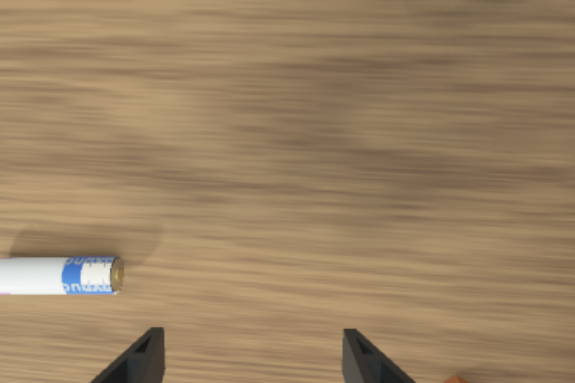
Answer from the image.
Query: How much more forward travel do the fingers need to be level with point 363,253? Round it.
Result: 6 cm
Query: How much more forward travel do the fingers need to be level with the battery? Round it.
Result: 6 cm
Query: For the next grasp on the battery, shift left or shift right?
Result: left
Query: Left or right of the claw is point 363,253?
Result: right
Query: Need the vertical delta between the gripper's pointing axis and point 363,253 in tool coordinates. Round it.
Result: 1 cm up
